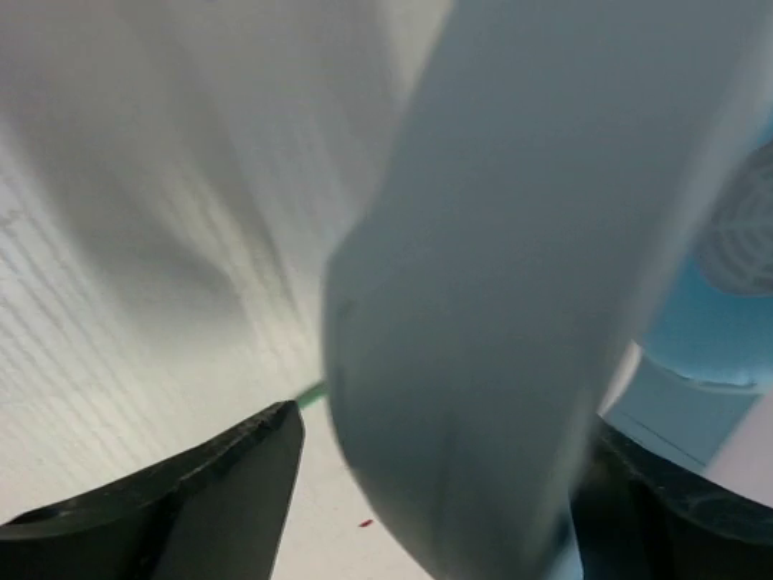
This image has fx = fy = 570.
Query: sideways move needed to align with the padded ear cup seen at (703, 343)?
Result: Looks like 9.7 cm to the right.
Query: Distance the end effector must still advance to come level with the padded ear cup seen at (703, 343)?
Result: Around 4.9 cm forward.
